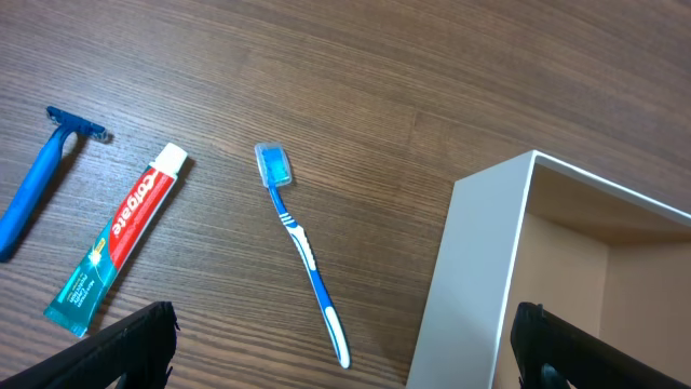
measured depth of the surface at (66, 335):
240mm
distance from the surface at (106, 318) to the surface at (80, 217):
76mm
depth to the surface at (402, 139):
326mm
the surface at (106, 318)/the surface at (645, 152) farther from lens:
The surface at (645, 152)
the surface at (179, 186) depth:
275mm
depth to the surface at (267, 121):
301mm
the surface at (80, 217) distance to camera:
256mm
